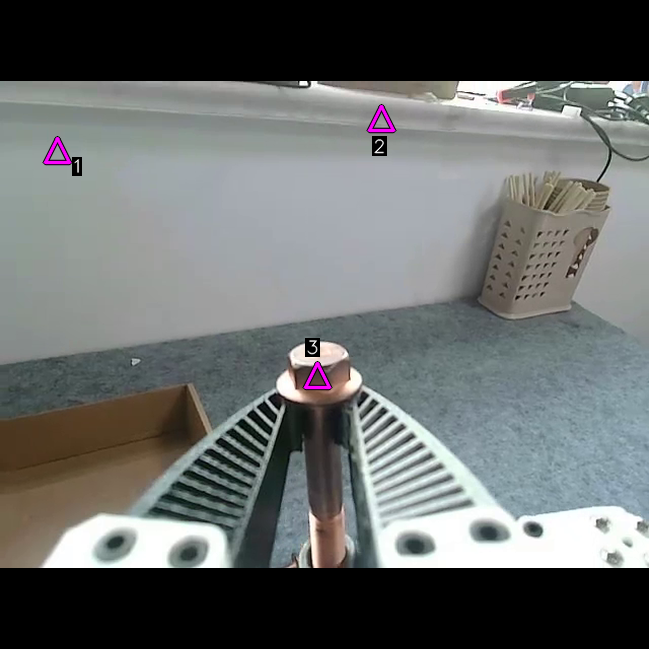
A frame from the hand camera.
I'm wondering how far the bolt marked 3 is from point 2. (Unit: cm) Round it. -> roughly 42 centimetres
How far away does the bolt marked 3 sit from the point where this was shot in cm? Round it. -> I'd say 11 centimetres.
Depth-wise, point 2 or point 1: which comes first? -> Point 1, it seems.
